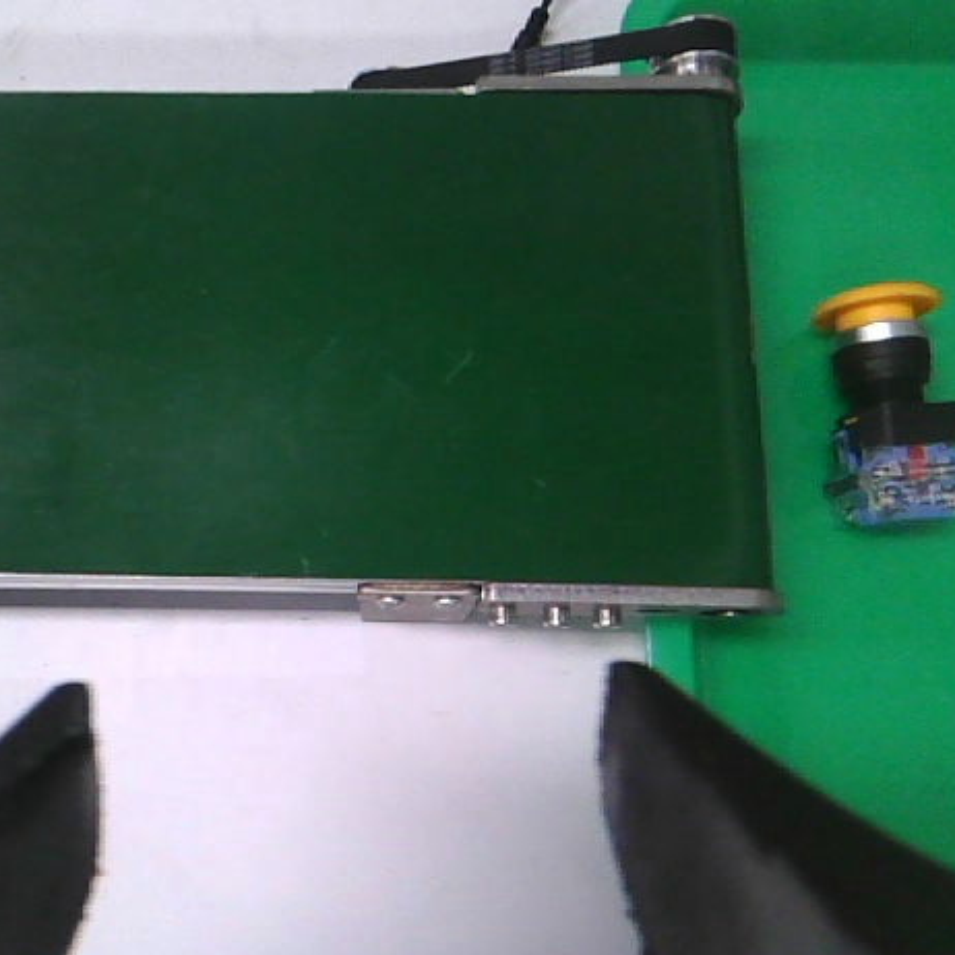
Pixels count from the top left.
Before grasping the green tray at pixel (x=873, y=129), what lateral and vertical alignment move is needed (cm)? That's 18.9 centimetres right and 5.7 centimetres up.
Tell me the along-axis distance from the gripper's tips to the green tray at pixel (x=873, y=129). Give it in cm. 29.8 centimetres forward.
